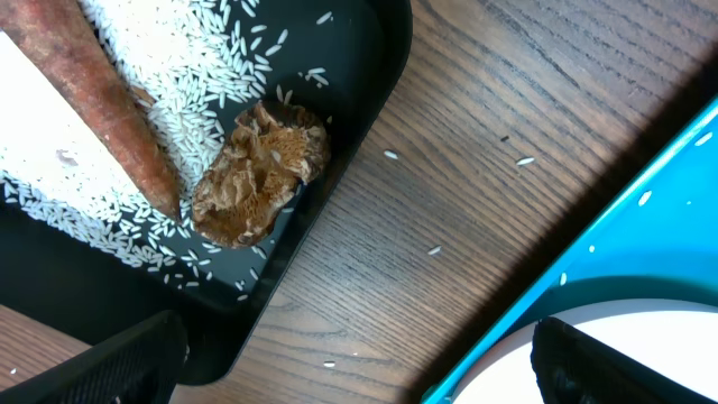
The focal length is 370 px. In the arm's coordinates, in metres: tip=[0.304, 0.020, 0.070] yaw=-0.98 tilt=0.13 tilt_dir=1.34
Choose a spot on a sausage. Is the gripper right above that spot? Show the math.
Sausage: pixel (46, 26)
Spot straight below the gripper: (373, 216)
Offset right in the picture ~ -0.114 m
Offset up in the picture ~ 0.078 m
Picture right, in the arm's axes = (cos(yaw), sin(yaw)) = (cos(-0.98), sin(-0.98)) = (0.557, -0.830)
Picture up, in the arm's axes = (-sin(yaw), cos(yaw)) = (0.830, 0.557)
Move = offset right * picture right + offset up * picture up = -0.114 * (0.557, -0.830) + 0.078 * (0.830, 0.557) = (0.001, 0.138) m
Target = tip + move = (0.304, 0.020) + (0.001, 0.138) = (0.305, 0.158) m
Distance to move = sqrt(0.001**2 + 0.138**2) = 0.138 m
Lined up (within 0.02 m)? 0.138 >= 0.02, so no
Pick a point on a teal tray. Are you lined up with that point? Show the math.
Teal tray: pixel (642, 254)
Spot straight below the gripper: (373, 216)
Offset right in the picture ~ 0.119 m
Offset up in the picture ~ -0.011 m
Picture right, in the arm's axes = (cos(yaw), sin(yaw)) = (cos(-0.98), sin(-0.98)) = (0.557, -0.830)
Picture up, in the arm's axes = (-sin(yaw), cos(yaw)) = (0.830, 0.557)
Move = offset right * picture right + offset up * picture up = 0.119 * (0.557, -0.830) + (-0.011) * (0.830, 0.557) = (0.057, -0.105) m
Target = tip + move = (0.304, 0.020) + (0.057, -0.105) = (0.361, -0.085) m
Distance to move = sqrt(0.057**2 + (-0.105)**2) = 0.119 m
Lined up (within 0.02 m)? 0.119 >= 0.02, so no
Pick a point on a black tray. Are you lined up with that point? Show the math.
Black tray: pixel (68, 285)
Spot straight below the gripper: (373, 216)
Offset right in the picture ~ -0.144 m
Offset up in the picture ~ -0.033 m
Picture right, in the arm's axes = (cos(yaw), sin(yaw)) = (cos(-0.98), sin(-0.98)) = (0.557, -0.830)
Picture up, in the arm's axes = (-sin(yaw), cos(yaw)) = (0.830, 0.557)
Move = offset right * picture right + offset up * picture up = -0.144 * (0.557, -0.830) + (-0.033) * (0.830, 0.557) = (-0.108, 0.101) m
Target = tip + move = (0.304, 0.020) + (-0.108, 0.101) = (0.196, 0.121) m
Distance to move = sqrt((-0.108)**2 + 0.101**2) = 0.148 m
Lined up (within 0.02 m)? 0.148 >= 0.02, so no
